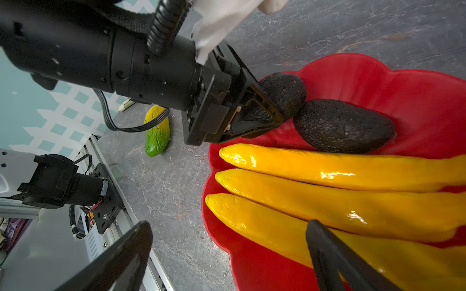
Slicing the image top to bottom at a point between the avocado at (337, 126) and the green-yellow fruit at (157, 134), would the avocado be in the right or left half?
Right
If this photo were rotated 180 degrees, would the avocado end up to the left or right of the green-yellow fruit at (157, 134)?
Left
If both were identical tools, which would look smaller to this wrist camera, the avocado or the green-yellow fruit at (157, 134)?
The green-yellow fruit
